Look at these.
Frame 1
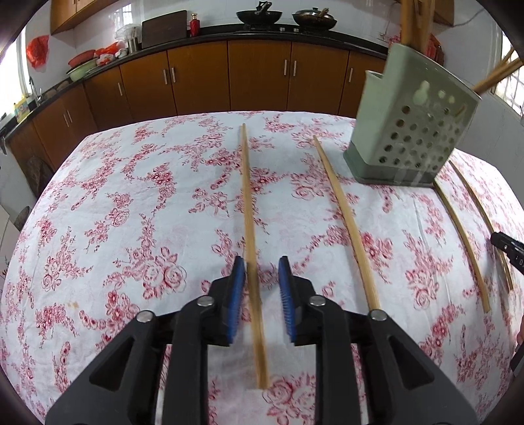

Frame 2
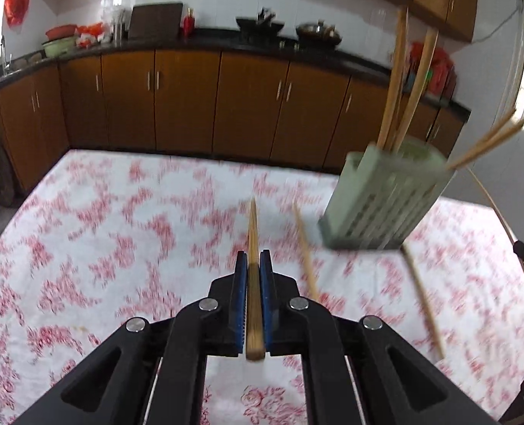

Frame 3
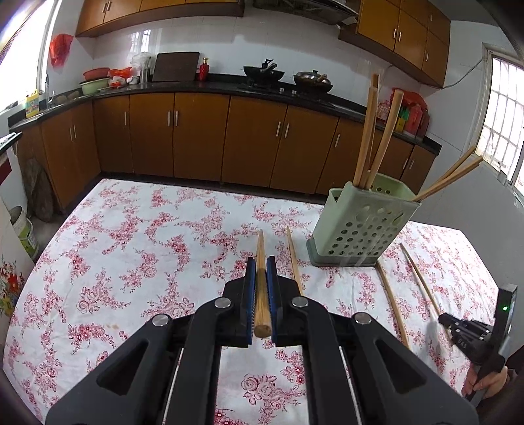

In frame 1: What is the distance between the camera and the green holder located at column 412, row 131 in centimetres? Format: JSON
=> {"value_cm": 13.3}
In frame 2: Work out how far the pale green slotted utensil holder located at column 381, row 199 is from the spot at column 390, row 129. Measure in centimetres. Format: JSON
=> {"value_cm": 8.5}
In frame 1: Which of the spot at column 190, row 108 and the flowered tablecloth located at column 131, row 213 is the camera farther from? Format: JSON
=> {"value": "spot at column 190, row 108"}
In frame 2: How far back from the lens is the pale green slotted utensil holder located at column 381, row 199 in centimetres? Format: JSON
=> {"value_cm": 22.5}
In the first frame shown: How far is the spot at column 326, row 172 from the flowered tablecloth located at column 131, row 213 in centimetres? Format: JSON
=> {"value_cm": 18.7}
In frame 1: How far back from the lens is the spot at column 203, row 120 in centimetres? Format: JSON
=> {"value_cm": 25.0}
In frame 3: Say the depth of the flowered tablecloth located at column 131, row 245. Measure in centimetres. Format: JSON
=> {"value_cm": 24.6}
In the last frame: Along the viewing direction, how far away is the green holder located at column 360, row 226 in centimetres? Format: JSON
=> {"value_cm": 24.0}
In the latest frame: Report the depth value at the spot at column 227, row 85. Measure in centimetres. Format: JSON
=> {"value_cm": 122.4}
